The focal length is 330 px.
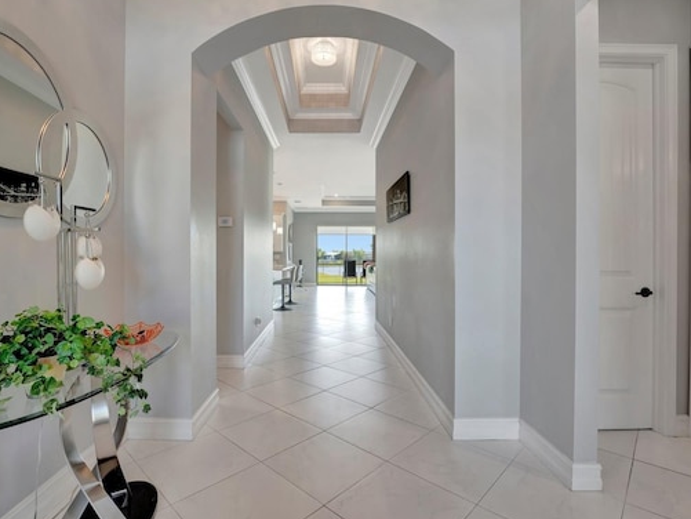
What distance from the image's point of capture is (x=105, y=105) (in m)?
1.84

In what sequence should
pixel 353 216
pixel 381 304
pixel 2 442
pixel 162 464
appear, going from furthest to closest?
1. pixel 353 216
2. pixel 381 304
3. pixel 162 464
4. pixel 2 442

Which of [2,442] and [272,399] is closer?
[2,442]

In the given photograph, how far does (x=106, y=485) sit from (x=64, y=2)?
225cm

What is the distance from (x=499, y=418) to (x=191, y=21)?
10.3 ft

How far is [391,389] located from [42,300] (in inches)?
95.8

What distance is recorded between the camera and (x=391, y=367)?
345 centimetres

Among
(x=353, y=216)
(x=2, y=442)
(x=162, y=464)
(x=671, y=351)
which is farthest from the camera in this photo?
(x=353, y=216)

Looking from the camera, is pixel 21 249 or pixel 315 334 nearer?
pixel 21 249

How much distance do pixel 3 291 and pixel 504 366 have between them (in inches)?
99.8

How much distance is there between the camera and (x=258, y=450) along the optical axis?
1.94 m

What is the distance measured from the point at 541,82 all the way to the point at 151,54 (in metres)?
2.34

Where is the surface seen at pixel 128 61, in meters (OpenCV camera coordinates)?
(-1.36, -1.24, 2.00)

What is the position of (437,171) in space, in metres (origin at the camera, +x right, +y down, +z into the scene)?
(0.66, -0.63, 2.43)

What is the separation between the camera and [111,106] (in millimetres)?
1885

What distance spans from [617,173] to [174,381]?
310 centimetres

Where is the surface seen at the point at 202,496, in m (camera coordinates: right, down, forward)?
(-0.69, 1.12, 1.56)

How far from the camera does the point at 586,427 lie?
1699 mm

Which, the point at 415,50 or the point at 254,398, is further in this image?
the point at 254,398

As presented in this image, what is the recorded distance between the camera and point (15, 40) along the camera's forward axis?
1.27 m

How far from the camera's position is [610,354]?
2250mm

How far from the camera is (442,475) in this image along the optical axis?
1767mm

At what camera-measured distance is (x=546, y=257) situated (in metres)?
1.88
